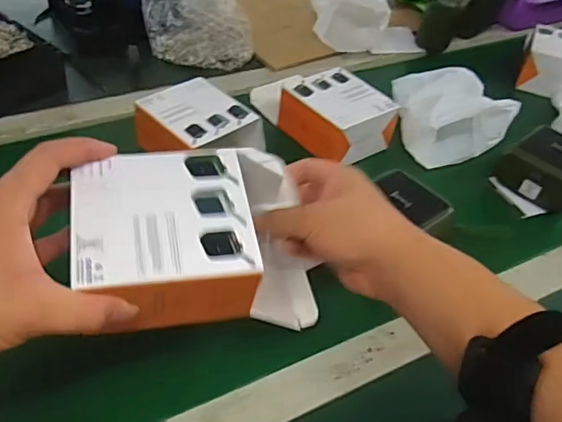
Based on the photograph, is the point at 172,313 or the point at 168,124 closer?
the point at 172,313

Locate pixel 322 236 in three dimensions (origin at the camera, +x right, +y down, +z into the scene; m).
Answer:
(0.029, 0.018, 0.373)

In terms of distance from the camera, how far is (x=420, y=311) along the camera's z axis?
12.67 inches

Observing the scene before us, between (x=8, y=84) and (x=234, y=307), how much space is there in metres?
0.478

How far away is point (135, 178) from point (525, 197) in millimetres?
485

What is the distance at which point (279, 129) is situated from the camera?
0.694m

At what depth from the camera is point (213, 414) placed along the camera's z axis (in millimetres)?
395

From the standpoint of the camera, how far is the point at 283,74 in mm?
786

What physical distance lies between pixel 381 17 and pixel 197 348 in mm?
601

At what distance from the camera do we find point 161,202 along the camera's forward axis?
0.326m

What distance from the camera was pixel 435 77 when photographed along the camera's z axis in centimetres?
75.8

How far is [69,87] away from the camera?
719 millimetres

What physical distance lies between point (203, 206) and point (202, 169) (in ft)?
0.097

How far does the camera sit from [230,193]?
341 mm

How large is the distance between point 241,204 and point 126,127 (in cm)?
38.2

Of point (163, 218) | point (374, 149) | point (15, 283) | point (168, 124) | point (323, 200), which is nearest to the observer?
point (15, 283)

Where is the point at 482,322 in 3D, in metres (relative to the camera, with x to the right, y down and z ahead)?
(0.109, 0.061, 0.294)

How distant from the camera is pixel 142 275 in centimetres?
29.4

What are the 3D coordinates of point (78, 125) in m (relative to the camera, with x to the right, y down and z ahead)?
(-0.256, -0.108, 0.648)

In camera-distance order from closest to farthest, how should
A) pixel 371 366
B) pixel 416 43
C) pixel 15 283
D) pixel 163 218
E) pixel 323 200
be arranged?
pixel 15 283
pixel 163 218
pixel 323 200
pixel 371 366
pixel 416 43

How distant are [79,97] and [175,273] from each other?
519 millimetres

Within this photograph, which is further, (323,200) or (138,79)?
(138,79)

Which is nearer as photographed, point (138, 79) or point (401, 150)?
point (401, 150)
